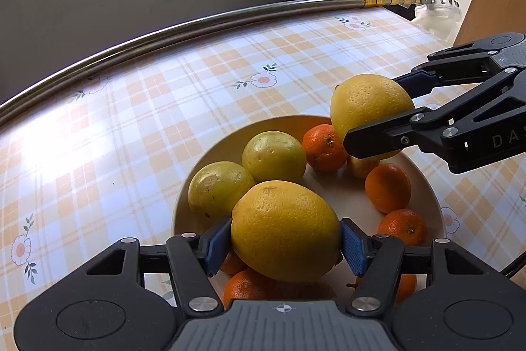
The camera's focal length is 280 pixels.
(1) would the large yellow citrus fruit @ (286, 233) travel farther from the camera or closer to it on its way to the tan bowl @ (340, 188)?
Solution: farther
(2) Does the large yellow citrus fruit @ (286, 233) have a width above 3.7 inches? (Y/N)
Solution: N
